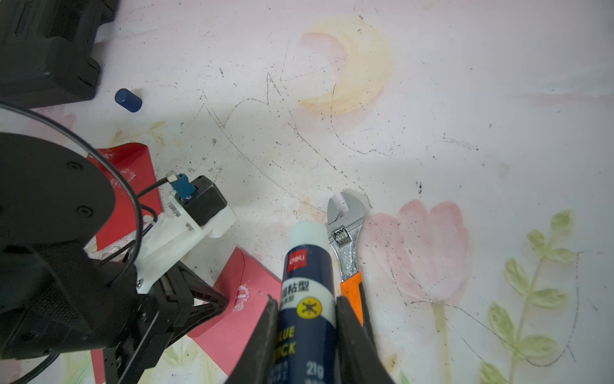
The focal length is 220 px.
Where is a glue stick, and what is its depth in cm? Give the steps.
Position in the image: (307, 266)
Edges: (279, 302), (335, 302)
Size in the image = 335 − 279 = 56 px
Actual size ≈ 2.3 cm
Depth = focal length × actual size / size in the image = 220 × 2.3 / 56 = 9.0 cm
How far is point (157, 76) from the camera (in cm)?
36.2
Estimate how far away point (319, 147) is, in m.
0.28
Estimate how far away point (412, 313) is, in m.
0.22
